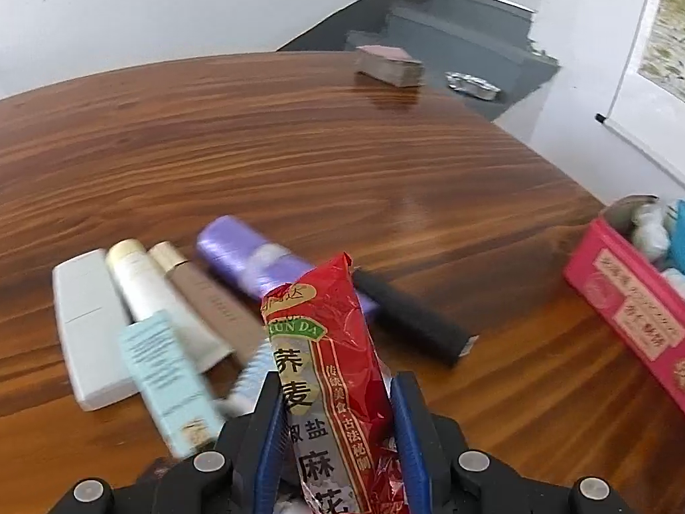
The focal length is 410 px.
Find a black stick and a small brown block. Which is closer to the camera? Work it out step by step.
Black stick: at (412, 319), depth ≈ 21.7 cm
Small brown block: at (388, 64), depth ≈ 57.0 cm
Depths: 21.7 < 57.0
Closer: black stick
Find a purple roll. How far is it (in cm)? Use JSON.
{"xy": [258, 261], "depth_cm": 21.7}
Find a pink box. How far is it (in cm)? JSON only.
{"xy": [670, 340], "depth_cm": 21.3}
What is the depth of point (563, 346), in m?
0.239
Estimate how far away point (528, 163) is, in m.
0.450
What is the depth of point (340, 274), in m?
0.133
